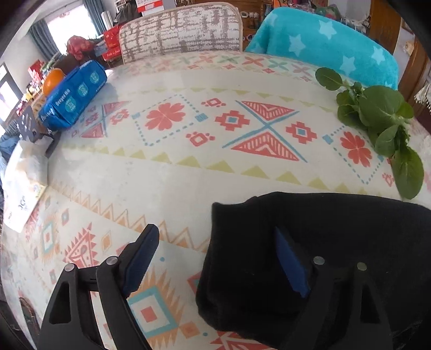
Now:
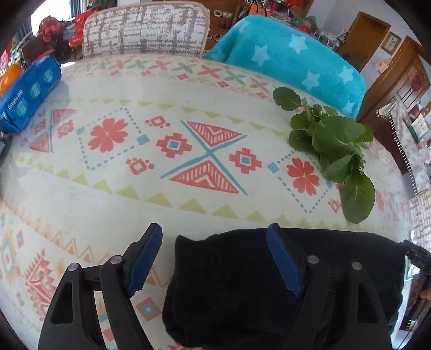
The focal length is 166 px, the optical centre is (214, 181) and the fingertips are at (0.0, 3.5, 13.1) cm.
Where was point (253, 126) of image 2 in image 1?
[303, 104]
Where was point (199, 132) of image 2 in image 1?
[254, 109]
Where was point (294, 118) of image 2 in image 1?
[338, 95]
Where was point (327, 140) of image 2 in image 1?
[372, 111]
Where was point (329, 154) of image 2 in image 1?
[376, 128]
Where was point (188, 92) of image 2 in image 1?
[237, 78]
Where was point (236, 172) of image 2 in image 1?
[295, 142]
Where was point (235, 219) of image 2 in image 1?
[298, 184]
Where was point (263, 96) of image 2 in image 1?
[307, 79]
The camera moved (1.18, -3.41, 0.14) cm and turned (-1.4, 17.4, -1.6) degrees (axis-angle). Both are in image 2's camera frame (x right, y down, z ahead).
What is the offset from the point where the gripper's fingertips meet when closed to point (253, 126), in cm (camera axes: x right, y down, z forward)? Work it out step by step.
In image 1: (303, 104)
Lens distortion: too large to triangulate
Depth ~ 20.7 cm
Right of the camera ~ 5.1 cm
Down from the camera ~ -7.2 cm
From the fingertips = (right, down, depth) - fingertips = (5.1, -7.2, 20.7) - (0.0, 3.5, 13.1) = (5.1, -10.7, 7.6) cm
If I closed now, would that point be between the fingertips? no
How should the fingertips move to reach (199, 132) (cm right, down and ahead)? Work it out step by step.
In image 1: (254, 109)
Lens distortion: too large to triangulate
Depth ~ 18.5 cm
Right of the camera ~ -1.7 cm
Down from the camera ~ -5.7 cm
From the fingertips = (right, down, depth) - fingertips = (-1.7, -5.7, 18.5) - (0.0, 3.5, 13.1) = (-1.7, -9.2, 5.4) cm
If I closed now, would that point be between the fingertips? no
